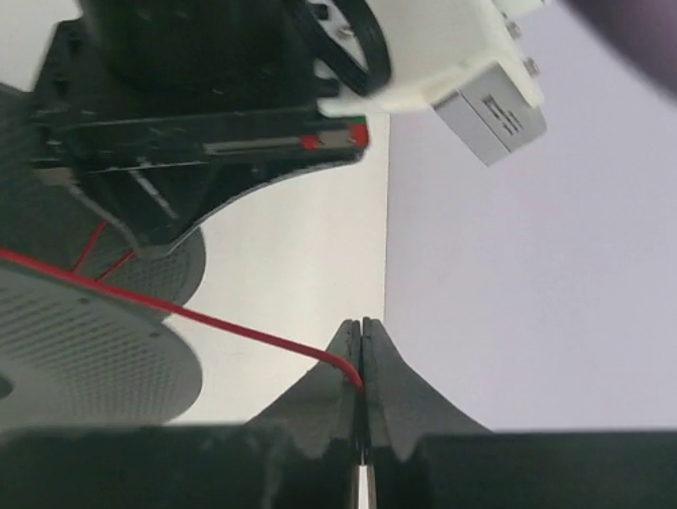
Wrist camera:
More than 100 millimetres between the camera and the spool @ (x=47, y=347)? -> Yes.
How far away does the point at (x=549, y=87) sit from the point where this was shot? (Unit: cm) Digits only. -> 52.9
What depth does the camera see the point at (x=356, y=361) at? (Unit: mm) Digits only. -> 111
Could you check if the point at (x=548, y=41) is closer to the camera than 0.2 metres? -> No.
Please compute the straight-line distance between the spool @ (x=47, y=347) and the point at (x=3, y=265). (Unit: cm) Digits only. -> 4.2
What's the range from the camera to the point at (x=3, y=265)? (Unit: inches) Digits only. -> 6.3
